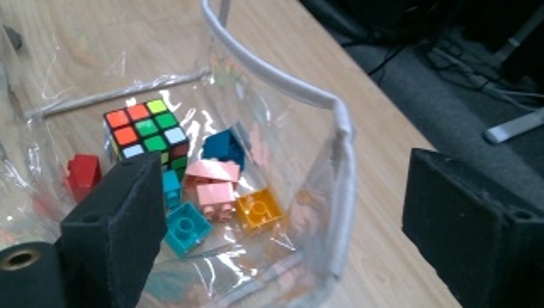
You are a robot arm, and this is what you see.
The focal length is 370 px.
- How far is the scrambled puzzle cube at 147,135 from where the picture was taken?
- approximately 29.9cm
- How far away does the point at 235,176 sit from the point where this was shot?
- approximately 33.2cm
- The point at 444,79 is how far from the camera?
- approximately 177.7cm
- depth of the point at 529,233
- approximately 6.6cm
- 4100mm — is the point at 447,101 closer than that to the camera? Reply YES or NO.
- YES
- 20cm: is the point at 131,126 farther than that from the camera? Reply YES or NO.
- YES
